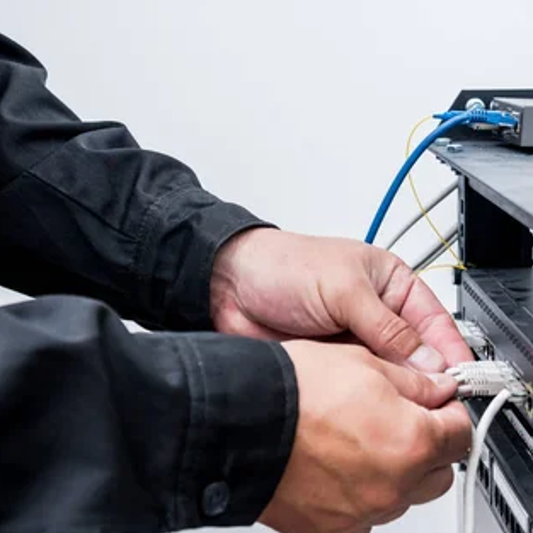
How far is the blue ethernet cable at 424,145 to the black jacket cuff at 234,429 in cm? Number only.
36.5

Along whichever side is longest, how long is the black jacket cuff at 234,429 in cm? Number only.
10.9

Find the true width of the blue ethernet cable at 424,145. Answer in cm. Number only.
0.7

nearer the camera? the black jacket cuff at 234,429 or the blue ethernet cable at 424,145
black jacket cuff

